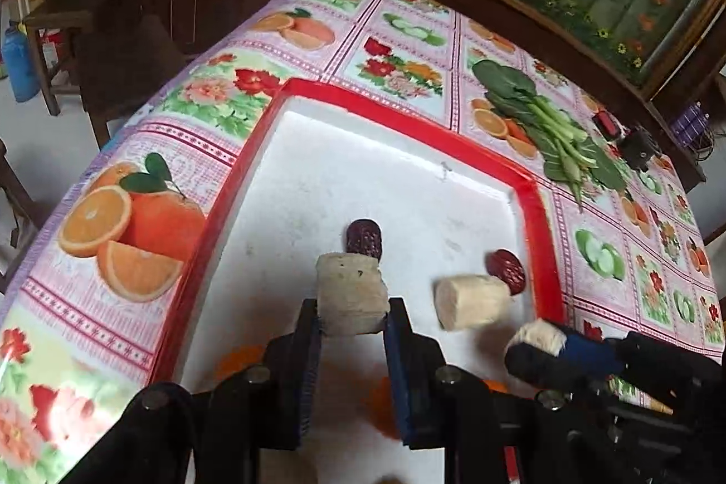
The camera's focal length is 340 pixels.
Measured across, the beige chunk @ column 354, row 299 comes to 2.4 cm.
